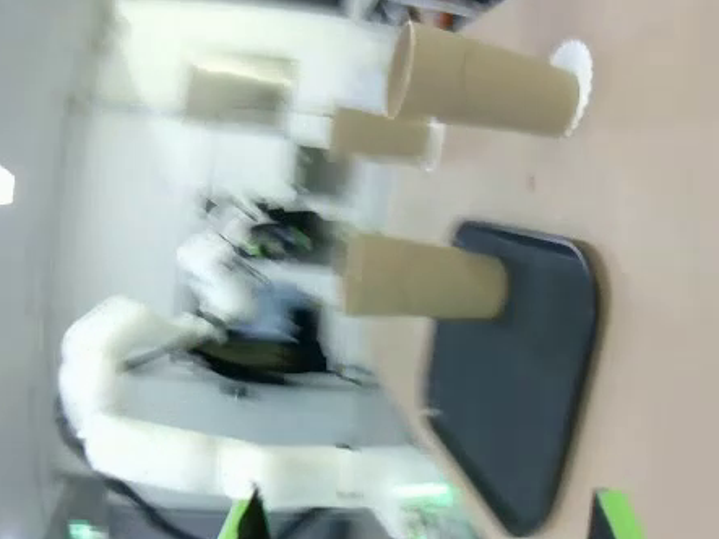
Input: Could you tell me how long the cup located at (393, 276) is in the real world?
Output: 0.167 m.
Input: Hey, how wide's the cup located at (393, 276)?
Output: 0.069 m.
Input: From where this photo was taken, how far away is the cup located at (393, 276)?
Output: 0.537 m.
